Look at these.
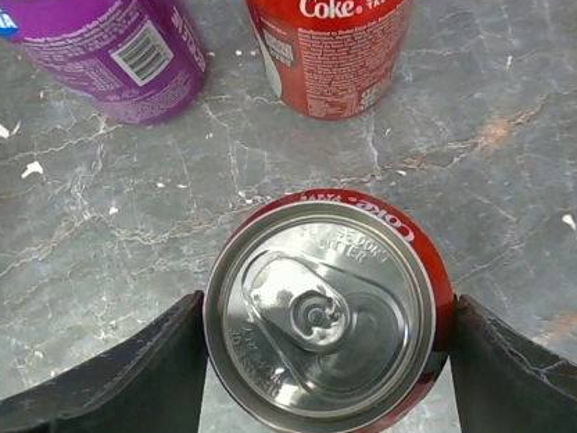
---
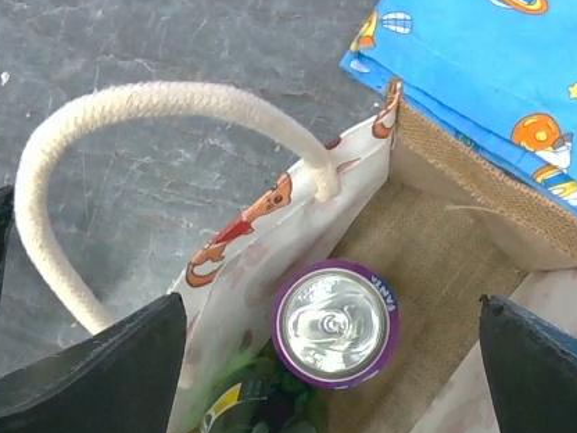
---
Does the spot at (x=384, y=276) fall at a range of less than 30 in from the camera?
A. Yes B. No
A.
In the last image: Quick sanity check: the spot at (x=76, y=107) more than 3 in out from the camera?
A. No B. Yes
B.
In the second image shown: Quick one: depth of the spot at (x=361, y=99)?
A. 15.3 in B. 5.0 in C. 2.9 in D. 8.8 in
A.
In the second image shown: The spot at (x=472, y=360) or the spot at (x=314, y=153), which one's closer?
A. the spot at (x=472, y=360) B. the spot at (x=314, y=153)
B.
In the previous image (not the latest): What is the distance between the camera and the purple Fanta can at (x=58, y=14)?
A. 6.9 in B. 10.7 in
A.
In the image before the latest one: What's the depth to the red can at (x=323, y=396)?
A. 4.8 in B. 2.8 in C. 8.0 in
A.
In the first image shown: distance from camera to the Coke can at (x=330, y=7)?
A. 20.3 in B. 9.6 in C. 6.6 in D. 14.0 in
C.
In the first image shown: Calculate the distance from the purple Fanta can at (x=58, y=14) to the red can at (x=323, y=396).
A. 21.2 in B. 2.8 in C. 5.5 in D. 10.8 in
C.
